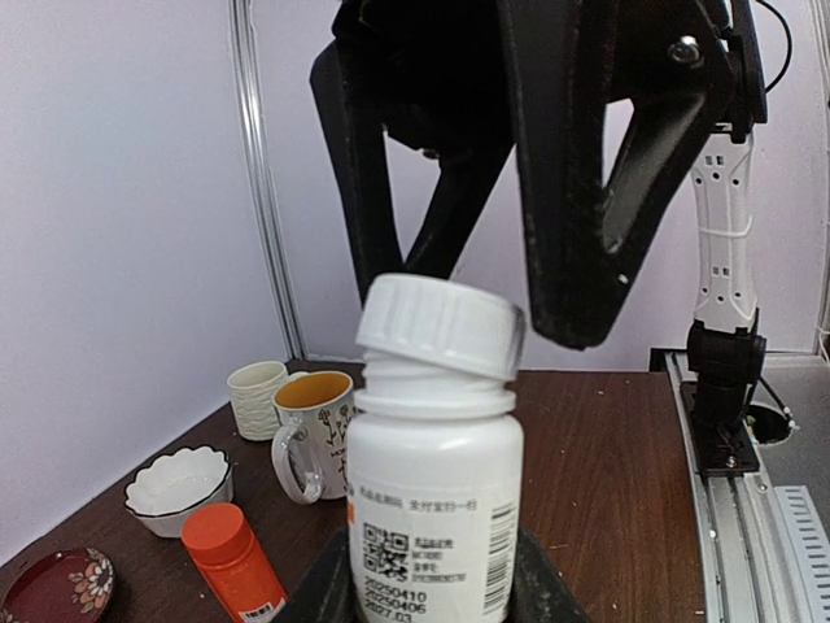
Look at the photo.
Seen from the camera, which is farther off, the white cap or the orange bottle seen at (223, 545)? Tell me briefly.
The orange bottle, I'd say.
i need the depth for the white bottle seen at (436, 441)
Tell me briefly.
About 6 cm from the camera.
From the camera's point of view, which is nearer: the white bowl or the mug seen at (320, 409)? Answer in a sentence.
The mug is nearer.
